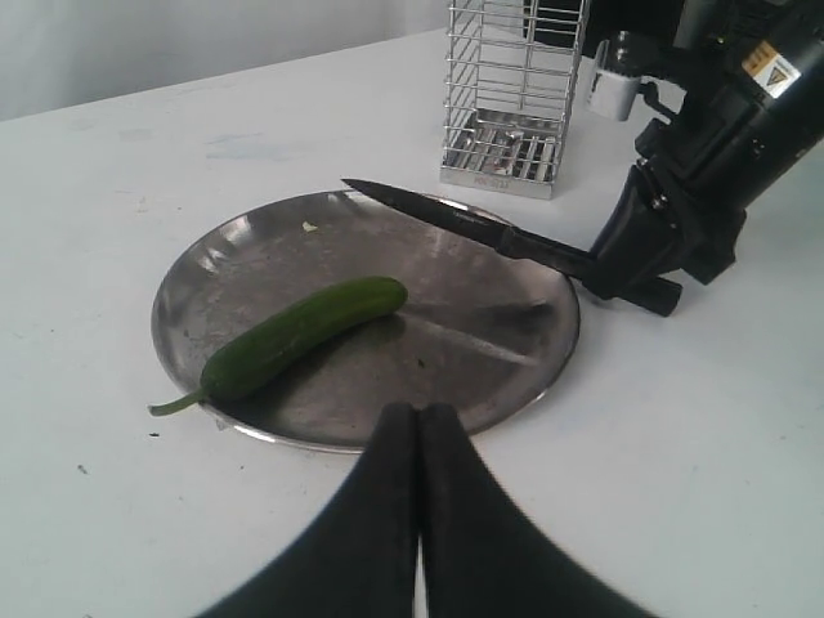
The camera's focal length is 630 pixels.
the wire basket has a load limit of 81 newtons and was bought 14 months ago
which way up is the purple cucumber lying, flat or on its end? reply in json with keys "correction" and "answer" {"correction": "the cucumber is green, not purple", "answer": "flat"}
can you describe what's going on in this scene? a green cucumber lies on a round metal tray on a white table. a black robot gripper on the right holds a dark knife over the tray, with a wire basket standing behind it. the dark pointed tip of another gripper pokes in at the bottom.
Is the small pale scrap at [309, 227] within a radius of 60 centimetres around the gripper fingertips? yes
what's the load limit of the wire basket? 81 newtons
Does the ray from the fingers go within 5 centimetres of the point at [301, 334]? no
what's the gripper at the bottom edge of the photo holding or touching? it doesn't seem to be holding or touching anything.
